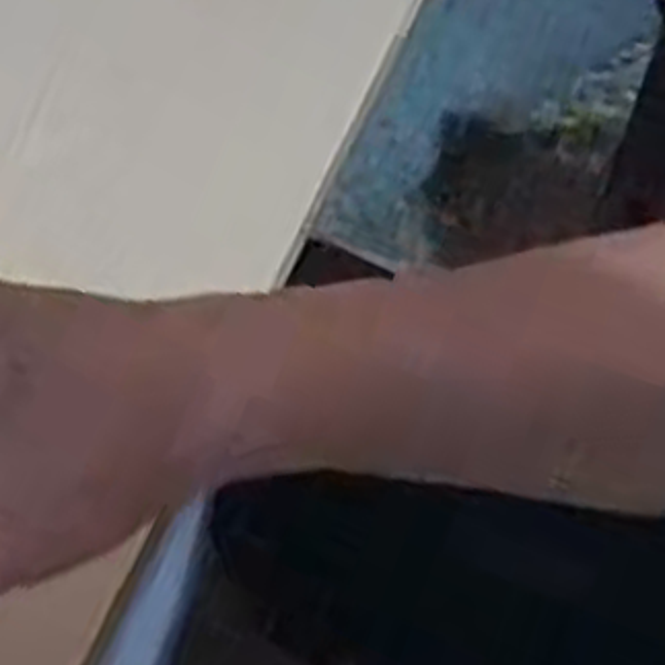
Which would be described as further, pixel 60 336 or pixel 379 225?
pixel 379 225

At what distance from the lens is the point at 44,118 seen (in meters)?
0.980

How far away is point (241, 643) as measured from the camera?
1.713ft

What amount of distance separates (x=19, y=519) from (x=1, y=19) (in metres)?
0.721

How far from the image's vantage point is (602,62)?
1.386 m

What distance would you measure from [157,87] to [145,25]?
52 millimetres

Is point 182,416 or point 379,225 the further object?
point 379,225

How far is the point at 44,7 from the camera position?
0.916 meters

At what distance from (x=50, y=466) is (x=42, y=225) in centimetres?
78.7

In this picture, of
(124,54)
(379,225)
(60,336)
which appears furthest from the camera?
(379,225)

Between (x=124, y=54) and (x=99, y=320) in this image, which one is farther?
(x=124, y=54)

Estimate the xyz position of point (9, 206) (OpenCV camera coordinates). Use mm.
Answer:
(-243, -94, 1027)

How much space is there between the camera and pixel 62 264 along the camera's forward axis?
3.452 ft

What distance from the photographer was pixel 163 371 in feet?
0.983

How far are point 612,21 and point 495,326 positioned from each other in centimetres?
111.2

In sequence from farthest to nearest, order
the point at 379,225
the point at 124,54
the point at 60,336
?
the point at 379,225 > the point at 124,54 > the point at 60,336

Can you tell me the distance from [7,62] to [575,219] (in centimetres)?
61.1

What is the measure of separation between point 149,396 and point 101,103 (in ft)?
2.315

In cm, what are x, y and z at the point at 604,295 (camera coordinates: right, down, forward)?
(6.4, -0.9, 34.2)

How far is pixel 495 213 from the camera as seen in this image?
4.373 feet

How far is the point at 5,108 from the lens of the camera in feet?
3.203

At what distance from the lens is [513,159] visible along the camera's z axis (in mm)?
1302

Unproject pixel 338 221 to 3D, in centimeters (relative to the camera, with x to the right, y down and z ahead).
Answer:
(0.5, -10.5, 130.9)
